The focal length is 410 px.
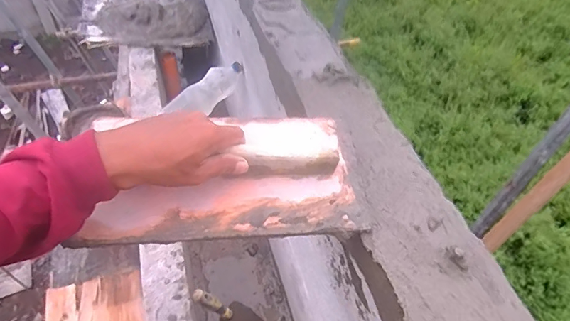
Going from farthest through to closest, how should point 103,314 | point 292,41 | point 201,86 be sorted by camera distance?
point 103,314
point 201,86
point 292,41

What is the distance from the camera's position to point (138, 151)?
382 millimetres

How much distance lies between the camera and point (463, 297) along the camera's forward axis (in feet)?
1.369

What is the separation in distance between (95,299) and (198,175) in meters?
1.314

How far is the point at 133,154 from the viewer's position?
37.7 centimetres

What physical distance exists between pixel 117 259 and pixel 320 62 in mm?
1208

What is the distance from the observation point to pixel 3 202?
332 millimetres

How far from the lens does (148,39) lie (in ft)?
5.215

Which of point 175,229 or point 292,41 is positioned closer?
point 175,229

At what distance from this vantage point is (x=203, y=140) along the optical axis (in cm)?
40.6

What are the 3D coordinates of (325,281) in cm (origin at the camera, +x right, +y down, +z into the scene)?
(6.9, 20.7, 70.2)

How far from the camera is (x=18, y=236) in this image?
0.357 m

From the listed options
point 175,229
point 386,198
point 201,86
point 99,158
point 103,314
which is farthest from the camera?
point 103,314

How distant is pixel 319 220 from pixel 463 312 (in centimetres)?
17.0

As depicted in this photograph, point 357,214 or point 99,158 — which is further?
point 357,214

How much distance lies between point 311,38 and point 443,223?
0.423 metres

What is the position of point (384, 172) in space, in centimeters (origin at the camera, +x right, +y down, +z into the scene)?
(12.9, 1.5, 53.3)

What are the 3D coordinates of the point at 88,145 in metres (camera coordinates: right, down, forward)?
(-0.176, -0.013, 0.368)

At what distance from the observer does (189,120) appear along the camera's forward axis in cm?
41.2

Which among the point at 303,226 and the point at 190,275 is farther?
the point at 190,275

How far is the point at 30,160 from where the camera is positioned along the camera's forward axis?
0.351m

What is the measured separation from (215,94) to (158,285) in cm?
54.4

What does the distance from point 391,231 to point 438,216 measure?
6.6cm
